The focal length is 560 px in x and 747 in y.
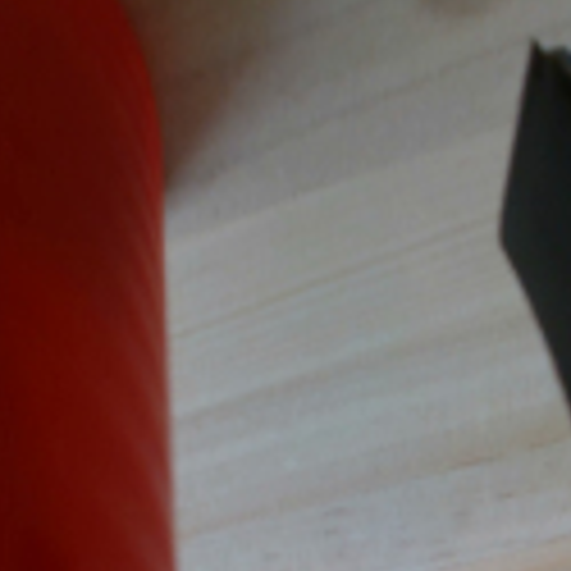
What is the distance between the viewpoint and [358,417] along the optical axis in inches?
5.33

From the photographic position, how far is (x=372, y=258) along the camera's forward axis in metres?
0.11

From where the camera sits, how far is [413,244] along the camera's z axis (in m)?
0.11

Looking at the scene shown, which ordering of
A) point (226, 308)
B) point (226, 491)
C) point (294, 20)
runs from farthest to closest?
point (226, 491) > point (226, 308) > point (294, 20)

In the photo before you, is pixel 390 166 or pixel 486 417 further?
pixel 486 417

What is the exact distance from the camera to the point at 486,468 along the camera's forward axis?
0.15 m

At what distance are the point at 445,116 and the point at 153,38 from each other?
1.94 inches

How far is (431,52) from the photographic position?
91 millimetres

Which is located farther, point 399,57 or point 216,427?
point 216,427

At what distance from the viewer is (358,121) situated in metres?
0.10

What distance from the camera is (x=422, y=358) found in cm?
12.6

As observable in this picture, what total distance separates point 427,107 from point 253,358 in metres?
0.05

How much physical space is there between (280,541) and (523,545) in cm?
7.1

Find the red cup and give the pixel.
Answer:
[70, 290]

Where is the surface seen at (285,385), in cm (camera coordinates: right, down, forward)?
(0.0, 1.7, 12.8)

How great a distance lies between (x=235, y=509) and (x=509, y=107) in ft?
0.33

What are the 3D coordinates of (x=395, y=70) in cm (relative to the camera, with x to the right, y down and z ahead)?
(1.8, -2.6, 9.3)

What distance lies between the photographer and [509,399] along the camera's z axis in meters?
0.13
